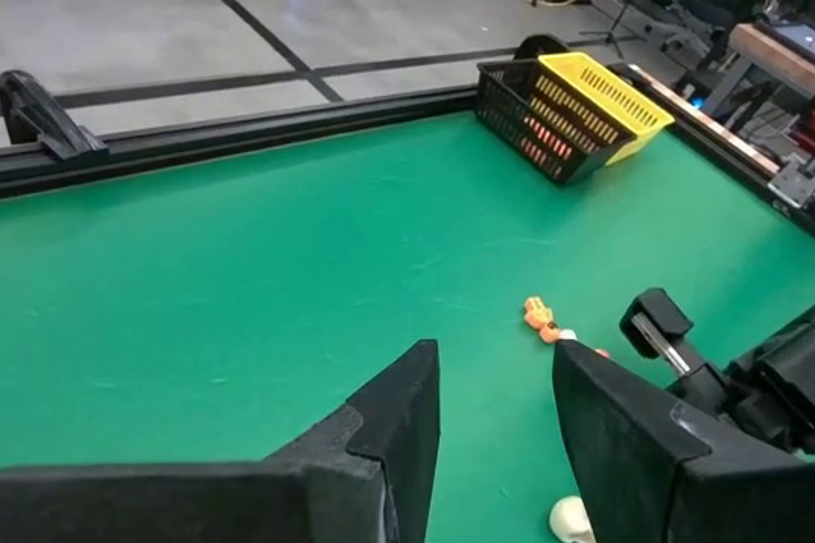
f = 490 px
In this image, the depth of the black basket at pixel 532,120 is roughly 0.478 meters.
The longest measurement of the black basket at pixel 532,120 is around 0.158 meters.
